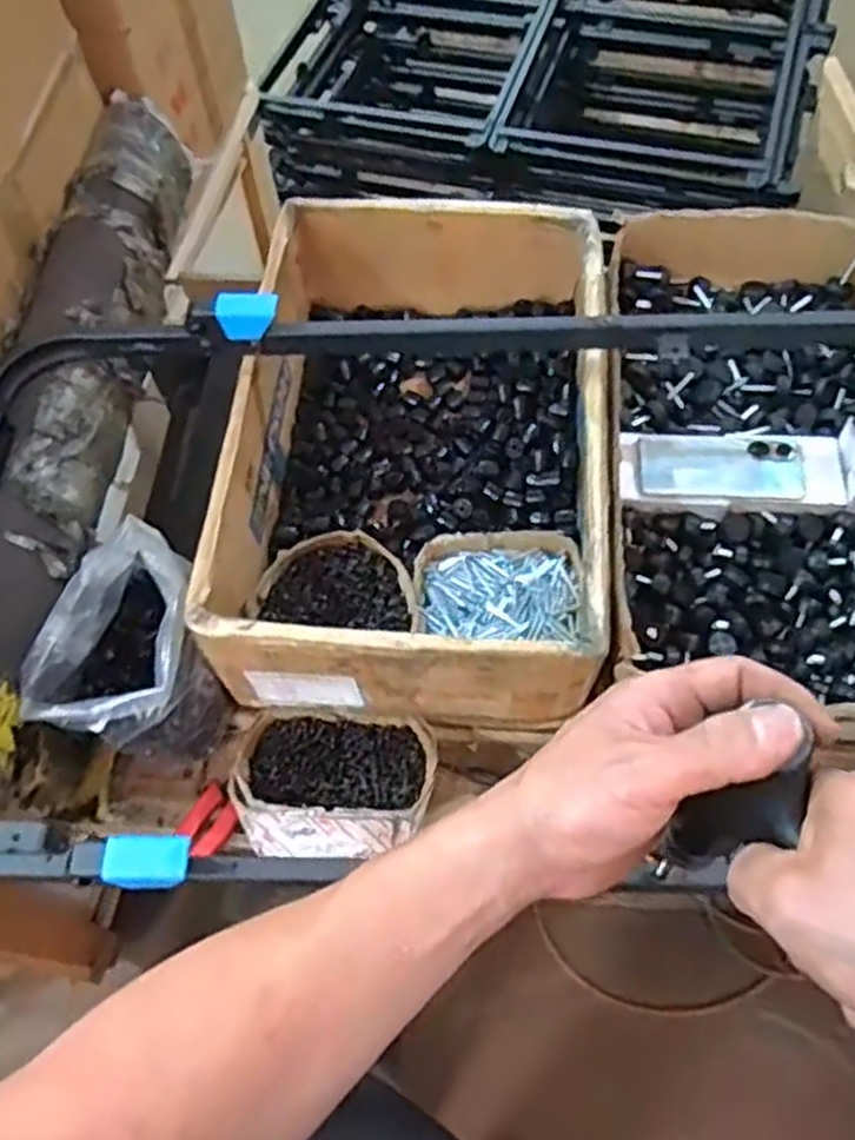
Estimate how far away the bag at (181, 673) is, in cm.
80.7
